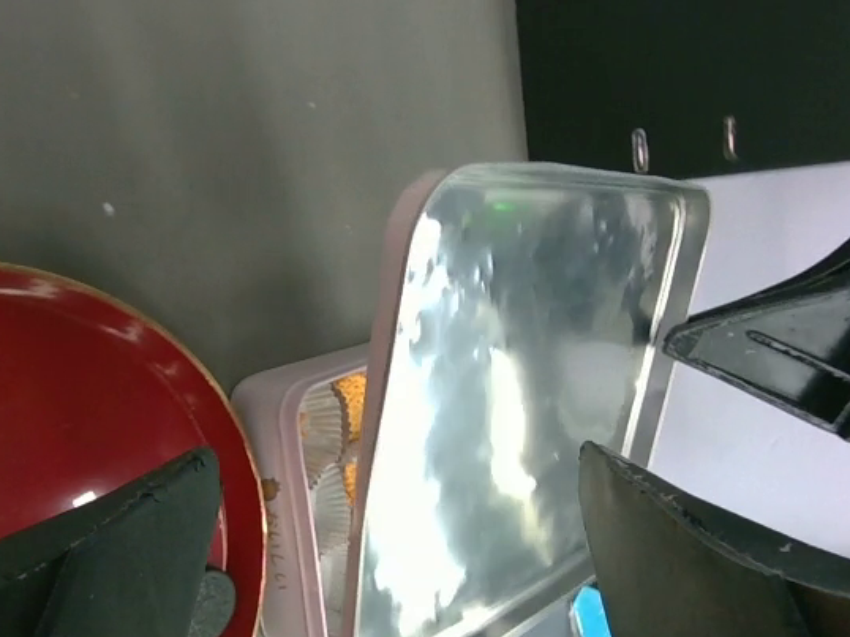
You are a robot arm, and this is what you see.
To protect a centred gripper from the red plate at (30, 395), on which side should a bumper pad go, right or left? left
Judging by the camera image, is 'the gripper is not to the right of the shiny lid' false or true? true
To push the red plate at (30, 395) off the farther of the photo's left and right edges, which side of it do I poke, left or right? left
